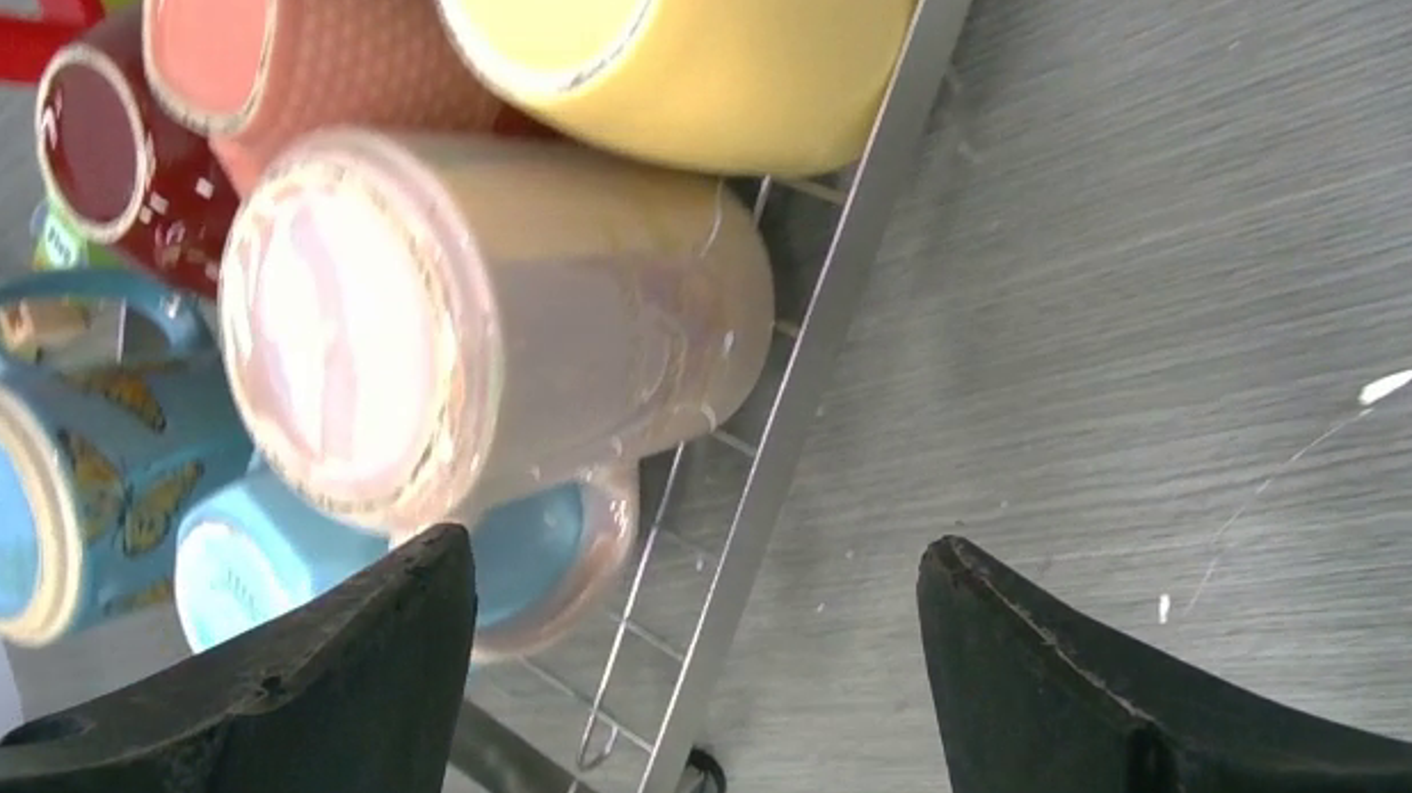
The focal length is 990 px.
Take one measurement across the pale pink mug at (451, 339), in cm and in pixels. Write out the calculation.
Actual size ≈ 13.7 cm
Endpoints: (220, 309), (757, 379)
Size in pixels = √((757 - 220)² + (379 - 309)²) = 542 px
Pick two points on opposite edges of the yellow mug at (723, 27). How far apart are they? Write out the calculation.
Actual size ≈ 9.7 cm
Endpoints: (446, 27), (905, 27)
Size in pixels = 905 - 446 = 459 px
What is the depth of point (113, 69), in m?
0.280
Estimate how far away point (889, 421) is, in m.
0.320
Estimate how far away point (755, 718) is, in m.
0.370
